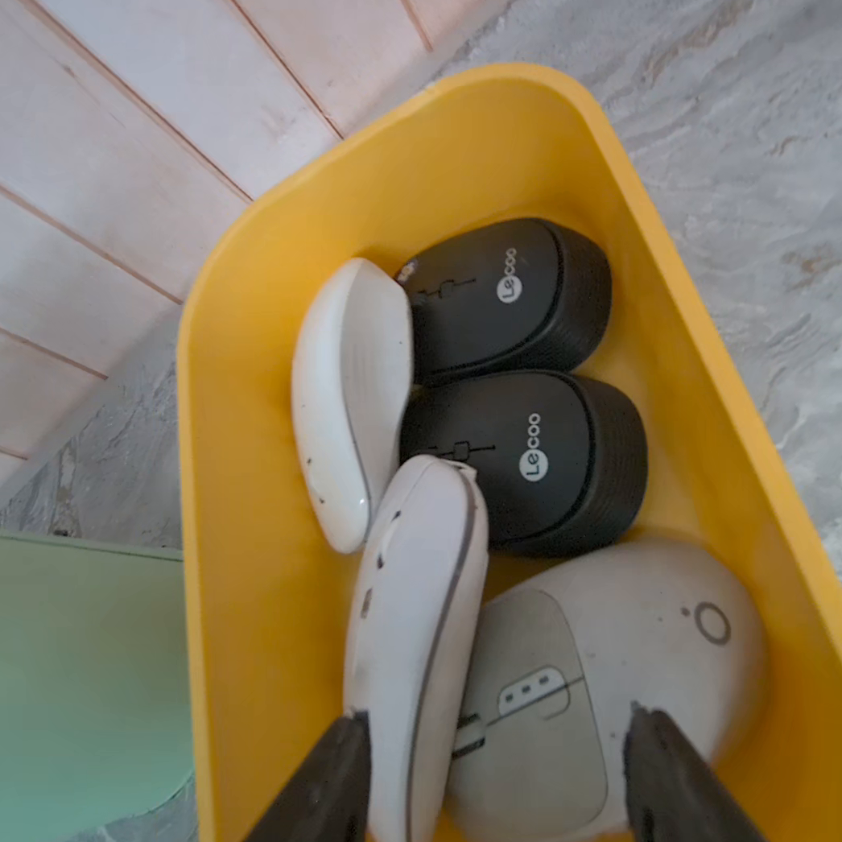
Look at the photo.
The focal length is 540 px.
Input: Ignoring left-right and up-down, how far ahead of the fingers along the approach axis is the white mouse at pixel <418, 641> (meters)?
Output: 0.029 metres
Input: Ignoring left-right and up-down, how far ahead of the fingers along the approach axis is the grey mouse at pixel <644, 652>?
A: 0.104 metres
B: 0.059 metres
C: 0.019 metres
D: 0.033 metres
Output: D
Input: Is the grey mouse at pixel <644, 652> on the gripper's line, within 0.02 metres?
A: No
B: Yes
Output: A
Input: quick check: the white mouse at pixel <418, 641> left or right of the tool tip
A: right
B: left
Output: B
